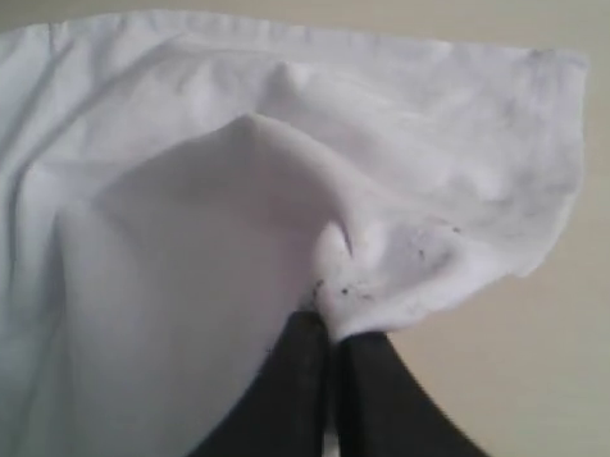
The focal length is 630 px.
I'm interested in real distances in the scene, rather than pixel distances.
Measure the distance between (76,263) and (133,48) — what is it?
0.390 ft

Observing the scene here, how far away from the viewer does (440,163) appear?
277mm

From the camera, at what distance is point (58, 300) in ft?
0.919

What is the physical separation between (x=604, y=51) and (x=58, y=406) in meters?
0.291

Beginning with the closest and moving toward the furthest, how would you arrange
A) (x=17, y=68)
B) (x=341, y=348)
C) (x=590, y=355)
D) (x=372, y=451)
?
1. (x=372, y=451)
2. (x=341, y=348)
3. (x=590, y=355)
4. (x=17, y=68)

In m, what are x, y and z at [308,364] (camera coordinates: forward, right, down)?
(0.096, 0.001, 0.020)

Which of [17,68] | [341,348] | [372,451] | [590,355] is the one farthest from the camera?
[17,68]

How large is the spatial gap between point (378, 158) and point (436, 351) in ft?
0.278

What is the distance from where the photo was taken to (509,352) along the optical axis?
258mm

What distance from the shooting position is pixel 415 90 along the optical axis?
0.989 ft

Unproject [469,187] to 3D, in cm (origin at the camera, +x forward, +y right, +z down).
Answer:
(27.5, 7.3, -1.8)

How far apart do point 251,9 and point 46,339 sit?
0.199m

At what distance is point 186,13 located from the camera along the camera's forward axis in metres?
0.336

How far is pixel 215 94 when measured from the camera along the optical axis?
295 millimetres

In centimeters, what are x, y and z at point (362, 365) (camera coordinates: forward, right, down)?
(9.6, 0.9, 2.0)

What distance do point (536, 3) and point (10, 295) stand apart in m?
0.288

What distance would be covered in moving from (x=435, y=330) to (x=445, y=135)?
8.9cm

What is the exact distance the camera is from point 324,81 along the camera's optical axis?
289 millimetres

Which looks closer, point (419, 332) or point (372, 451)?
point (372, 451)

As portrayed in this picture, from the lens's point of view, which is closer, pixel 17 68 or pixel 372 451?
pixel 372 451

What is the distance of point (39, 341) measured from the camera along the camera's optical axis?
0.913 ft

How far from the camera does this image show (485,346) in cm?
26.0

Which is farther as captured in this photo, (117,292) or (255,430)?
(117,292)
